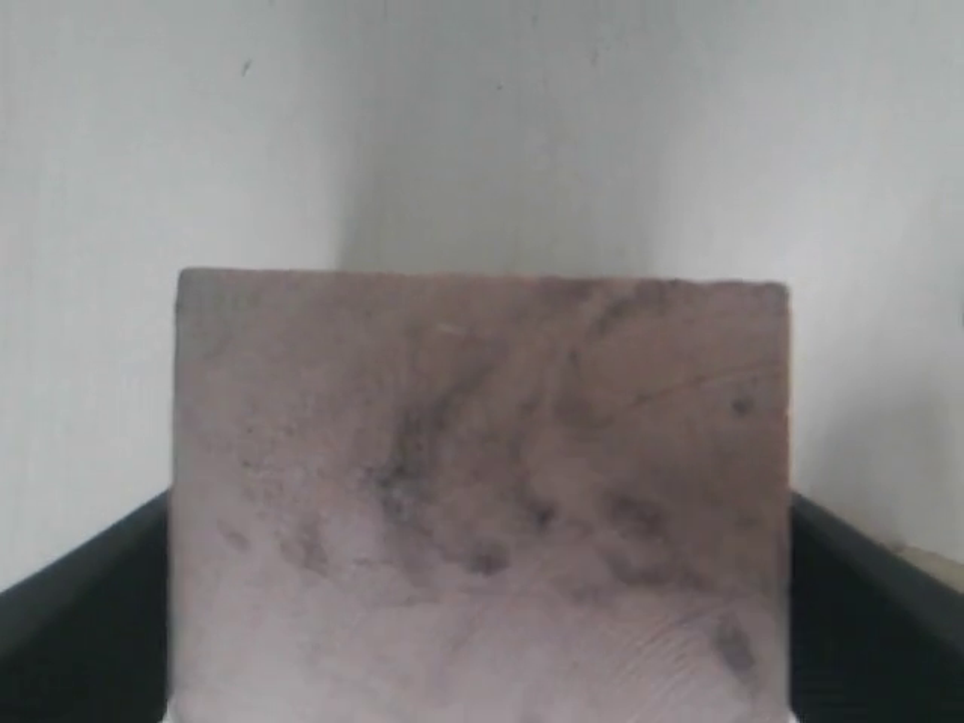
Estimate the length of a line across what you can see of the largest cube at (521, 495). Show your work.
Actual span ≈ 7.7 cm
Opposite edges: (170, 495), (790, 495)
Apparent span = 790 - 170 = 620 px
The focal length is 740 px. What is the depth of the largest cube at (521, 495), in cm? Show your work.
Depth = focal length · actual span / apparent span = 740 · 7.7 / 620 = 9.2 cm
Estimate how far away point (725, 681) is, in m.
0.092
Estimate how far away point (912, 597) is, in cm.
8.4
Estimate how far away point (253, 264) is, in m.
0.175
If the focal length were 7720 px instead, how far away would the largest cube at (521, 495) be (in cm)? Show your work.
Depth = focal length · actual span / apparent span = 7720 · 7.7 / 620 = 95.9 cm
